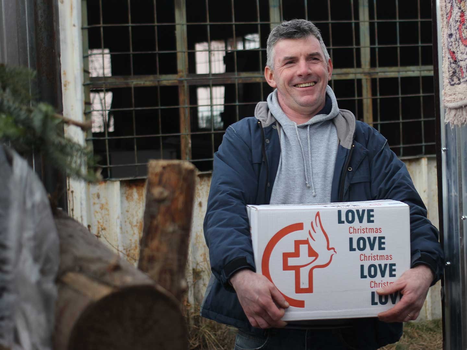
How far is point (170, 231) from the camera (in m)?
3.082
